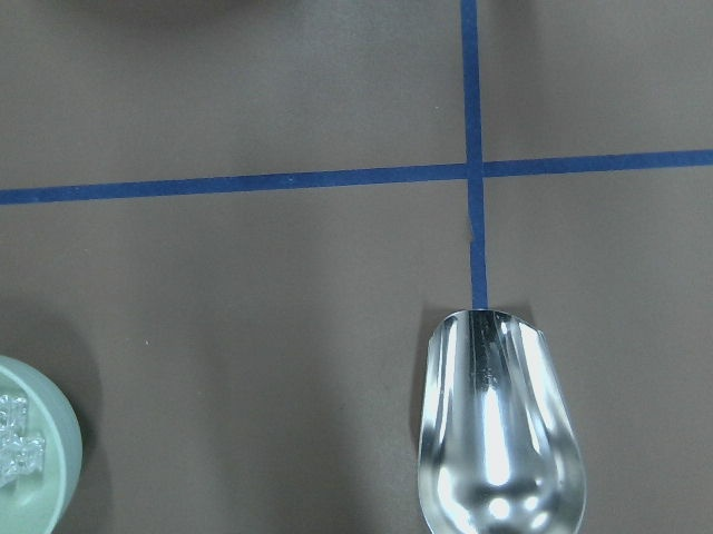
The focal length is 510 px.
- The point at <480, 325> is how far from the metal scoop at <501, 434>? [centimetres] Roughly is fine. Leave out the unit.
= 7
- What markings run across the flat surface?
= Crossing blue lines
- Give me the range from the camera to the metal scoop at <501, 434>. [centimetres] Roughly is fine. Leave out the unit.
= 31
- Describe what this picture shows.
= A shiny metal scoop-like object lies on a grey surface marked with crossing blue lines, with part of a pale green bowl holding clear, shiny pieces at the left edge.
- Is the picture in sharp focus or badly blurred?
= The picture is reasonably sharp, with clear edges on the objects.
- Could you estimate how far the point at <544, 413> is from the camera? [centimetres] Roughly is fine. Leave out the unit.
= 32
